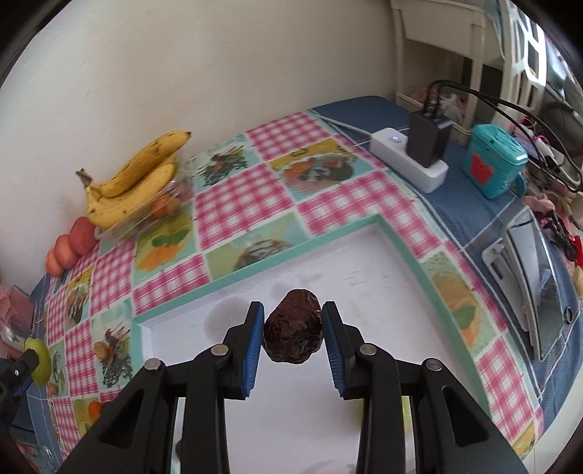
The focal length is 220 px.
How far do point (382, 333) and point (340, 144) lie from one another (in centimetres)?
27.9

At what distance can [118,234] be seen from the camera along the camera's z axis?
0.26 m

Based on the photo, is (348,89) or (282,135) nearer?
(282,135)

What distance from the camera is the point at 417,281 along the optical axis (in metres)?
0.18

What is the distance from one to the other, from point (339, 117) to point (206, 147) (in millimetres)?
268

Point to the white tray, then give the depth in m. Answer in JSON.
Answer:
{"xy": [364, 263], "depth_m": 0.211}

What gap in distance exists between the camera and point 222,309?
0.21 m

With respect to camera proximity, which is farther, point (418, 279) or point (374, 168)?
point (374, 168)

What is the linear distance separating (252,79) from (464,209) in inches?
16.00

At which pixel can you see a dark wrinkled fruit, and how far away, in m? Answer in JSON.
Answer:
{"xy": [293, 331], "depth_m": 0.114}

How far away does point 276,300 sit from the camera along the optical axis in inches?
8.25

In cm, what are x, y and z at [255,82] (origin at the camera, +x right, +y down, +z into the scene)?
(-6.6, -31.4, 32.8)

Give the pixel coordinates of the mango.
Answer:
[43,372]

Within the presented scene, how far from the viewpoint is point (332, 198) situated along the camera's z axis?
0.825 feet

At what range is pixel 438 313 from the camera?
15.5 centimetres

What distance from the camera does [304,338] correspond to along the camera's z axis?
0.373 feet

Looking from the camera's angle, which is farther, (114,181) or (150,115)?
(150,115)

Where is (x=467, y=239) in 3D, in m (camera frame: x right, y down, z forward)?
(0.204, -0.013, 0.198)

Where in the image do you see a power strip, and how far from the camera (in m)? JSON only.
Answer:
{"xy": [410, 160], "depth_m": 0.239}

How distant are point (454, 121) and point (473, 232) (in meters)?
0.30

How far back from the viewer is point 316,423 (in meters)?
0.14
